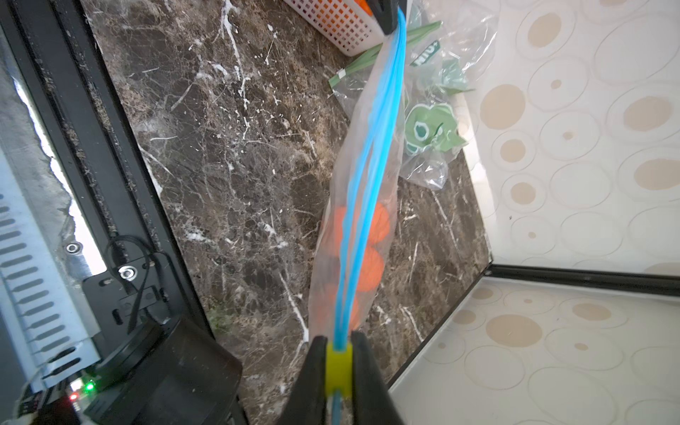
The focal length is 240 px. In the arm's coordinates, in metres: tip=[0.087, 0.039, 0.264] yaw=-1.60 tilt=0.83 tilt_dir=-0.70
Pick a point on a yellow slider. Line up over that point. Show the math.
Yellow slider: pixel (338, 367)
Going straight down, the gripper lands at: (228, 279)
Offset right in the image ≈ -0.010 m (measured in the arm's xy plane; from this camera angle, the point appears right of the landing spot)
Offset up in the image ≈ 0.000 m
Image right, in the arm's axes = (cos(yaw), sin(yaw)) = (cos(-1.60), sin(-1.60)) = (-0.029, -1.000)
Image up, in the arm's axes = (-sin(yaw), cos(yaw)) = (1.000, -0.029)
Move = offset right × image right + offset up × image up = -0.010 × (-0.029, -1.000) + 0.000 × (1.000, -0.029) = (0.000, 0.010) m
Target = tip + move = (0.087, 0.039) + (0.000, 0.010) = (0.087, 0.049) m
Distance to move = √(0.000² + 0.010²) = 0.010 m
Already lined up (within 0.02 m)? 0.010 < 0.02, so yes
